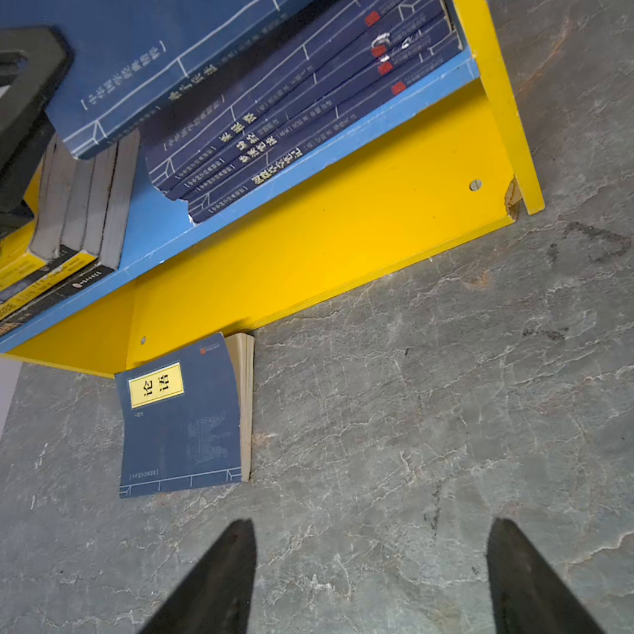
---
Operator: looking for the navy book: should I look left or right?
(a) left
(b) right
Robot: (a)
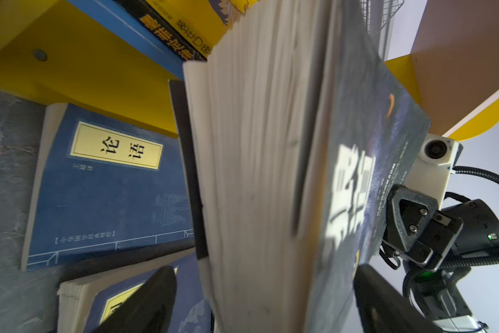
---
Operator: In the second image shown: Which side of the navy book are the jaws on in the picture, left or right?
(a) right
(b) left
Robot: (a)
